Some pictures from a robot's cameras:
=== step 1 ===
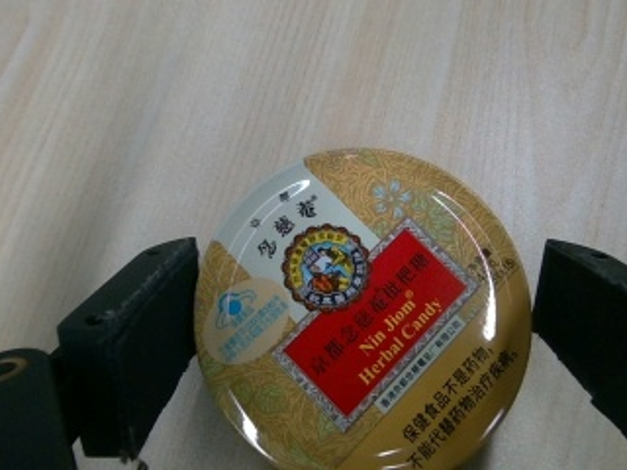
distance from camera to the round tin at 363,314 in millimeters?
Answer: Approximately 87 mm.
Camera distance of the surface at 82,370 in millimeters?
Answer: Approximately 62 mm.
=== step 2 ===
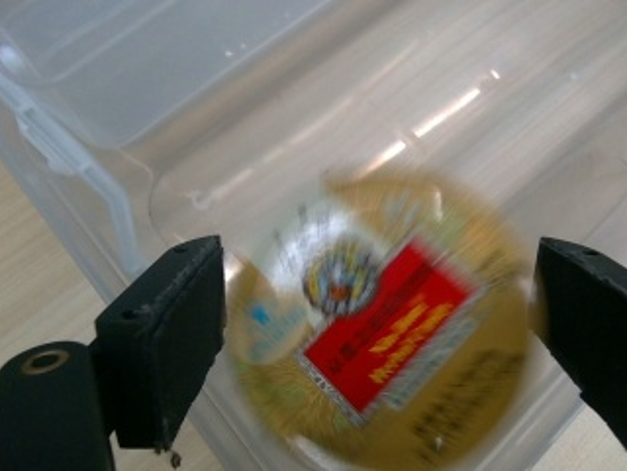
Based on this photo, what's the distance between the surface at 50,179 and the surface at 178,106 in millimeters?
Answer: Approximately 80 mm.
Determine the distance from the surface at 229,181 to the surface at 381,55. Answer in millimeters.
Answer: Approximately 116 mm.
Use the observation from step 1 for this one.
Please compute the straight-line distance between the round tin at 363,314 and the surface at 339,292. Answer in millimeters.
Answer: Approximately 7 mm.
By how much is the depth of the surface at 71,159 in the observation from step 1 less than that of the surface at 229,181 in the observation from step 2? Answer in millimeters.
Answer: 112 mm.
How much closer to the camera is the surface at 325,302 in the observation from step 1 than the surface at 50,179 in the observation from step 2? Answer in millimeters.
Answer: 152 mm.
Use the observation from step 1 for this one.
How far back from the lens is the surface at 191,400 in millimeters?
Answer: Approximately 107 mm.
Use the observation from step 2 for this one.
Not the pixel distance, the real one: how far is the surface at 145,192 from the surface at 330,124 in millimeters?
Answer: Approximately 106 mm.
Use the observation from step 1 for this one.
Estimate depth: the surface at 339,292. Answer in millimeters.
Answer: Approximately 88 mm.
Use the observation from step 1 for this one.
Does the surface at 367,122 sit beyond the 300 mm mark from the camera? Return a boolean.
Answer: False
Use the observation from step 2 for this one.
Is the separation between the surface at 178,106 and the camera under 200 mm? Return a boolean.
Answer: False
